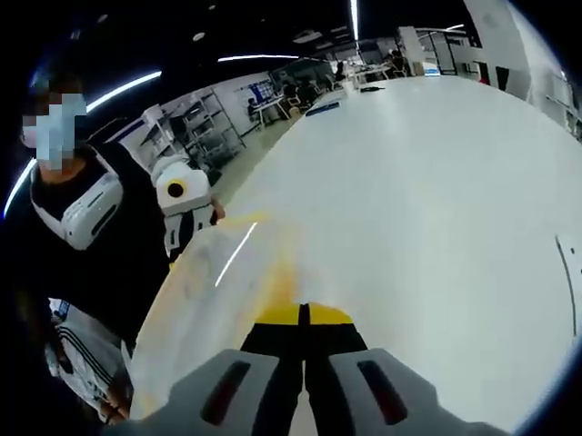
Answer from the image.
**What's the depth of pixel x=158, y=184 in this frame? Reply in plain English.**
The depth is 181 mm.

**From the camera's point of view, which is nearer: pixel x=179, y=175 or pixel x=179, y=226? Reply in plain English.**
Closer: pixel x=179, y=175

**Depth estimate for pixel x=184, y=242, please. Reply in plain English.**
209 mm, roughly.

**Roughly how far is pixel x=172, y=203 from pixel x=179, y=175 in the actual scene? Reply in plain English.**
roughly 37 mm

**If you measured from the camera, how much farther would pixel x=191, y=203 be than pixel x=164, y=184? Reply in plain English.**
By about 28 mm.

